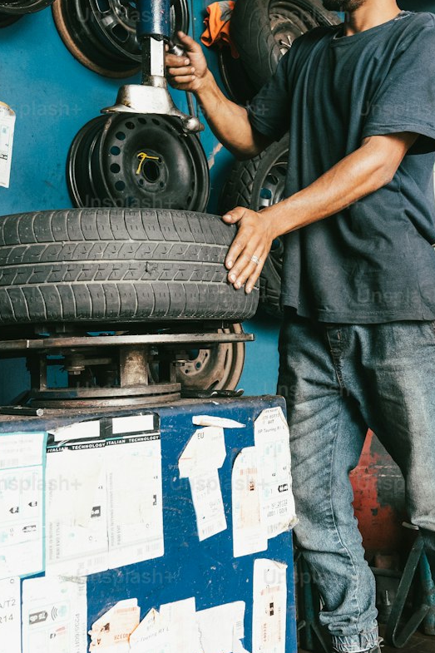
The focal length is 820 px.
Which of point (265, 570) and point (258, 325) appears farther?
point (258, 325)

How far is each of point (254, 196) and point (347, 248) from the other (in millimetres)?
1504

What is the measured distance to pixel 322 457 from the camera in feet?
5.90

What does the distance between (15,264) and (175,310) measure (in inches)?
10.5

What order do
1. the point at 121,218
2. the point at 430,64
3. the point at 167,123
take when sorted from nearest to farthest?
the point at 121,218, the point at 430,64, the point at 167,123

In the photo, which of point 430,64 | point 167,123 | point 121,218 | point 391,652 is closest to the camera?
point 121,218

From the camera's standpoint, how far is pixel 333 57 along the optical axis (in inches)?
71.2

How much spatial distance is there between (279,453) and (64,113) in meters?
1.93

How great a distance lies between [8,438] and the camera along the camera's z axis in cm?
116

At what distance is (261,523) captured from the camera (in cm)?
147

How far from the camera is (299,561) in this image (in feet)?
7.62

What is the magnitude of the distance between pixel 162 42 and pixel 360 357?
760 mm

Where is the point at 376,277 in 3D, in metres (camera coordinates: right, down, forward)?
(0.33, -0.10, 1.67)

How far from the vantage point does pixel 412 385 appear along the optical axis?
5.46ft

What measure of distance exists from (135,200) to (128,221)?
1651mm

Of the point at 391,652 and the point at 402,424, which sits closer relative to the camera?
the point at 402,424

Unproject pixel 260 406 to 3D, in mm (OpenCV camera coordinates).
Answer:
(77, 138, 1464)

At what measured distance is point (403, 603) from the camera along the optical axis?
85.5 inches

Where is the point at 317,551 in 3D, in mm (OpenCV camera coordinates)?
(213, 472, 1792)

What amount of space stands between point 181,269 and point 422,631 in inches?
59.1

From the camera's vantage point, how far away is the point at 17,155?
2877 millimetres

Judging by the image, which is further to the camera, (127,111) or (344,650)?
(344,650)

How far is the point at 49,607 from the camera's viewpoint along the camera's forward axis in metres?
1.20
